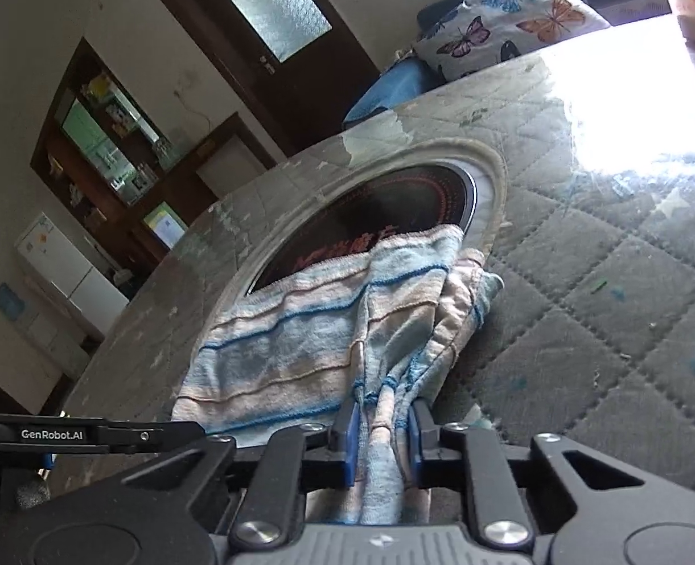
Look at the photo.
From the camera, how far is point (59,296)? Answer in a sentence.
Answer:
The distance from the camera to point (59,296) is 346.5 cm.
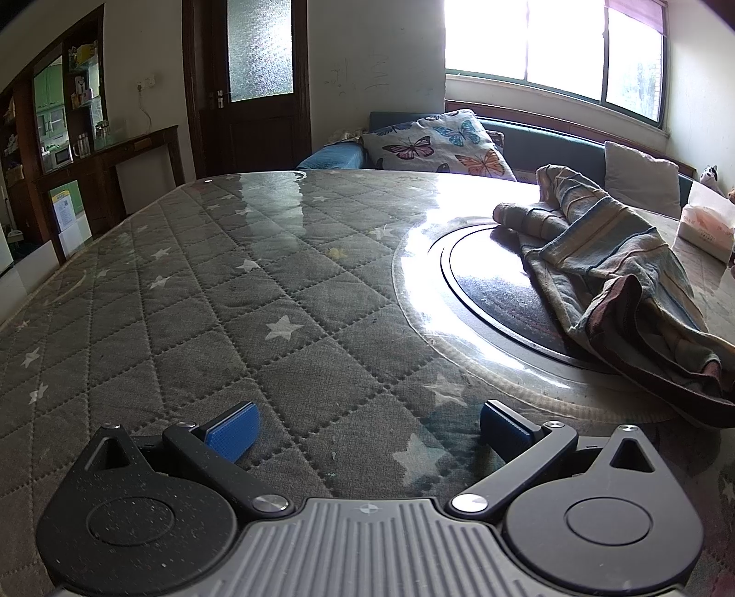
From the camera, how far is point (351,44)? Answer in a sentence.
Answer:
The distance from the camera to point (351,44) is 155.6 cm.
